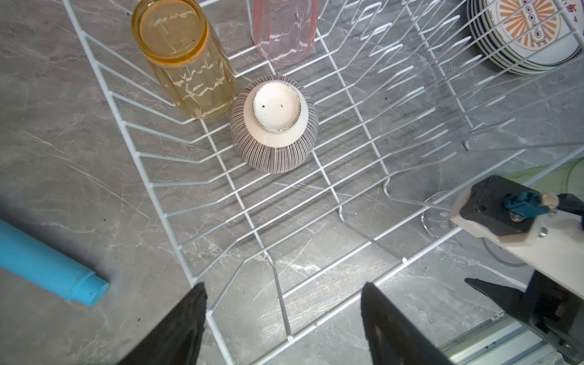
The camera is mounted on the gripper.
Which sideways error, right or left from the camera's view, does the gripper have when the light-blue cylinder near (x=41, y=266) is the reference?
Options: right | left
=> right
If the aim is to nudge the pink tumbler near (x=284, y=19) so it ends up nearer the light-blue cylinder near (x=41, y=266), should the gripper contact the pink tumbler near (x=284, y=19) on its right or left side from the camera's perspective?
Options: left | right
=> right
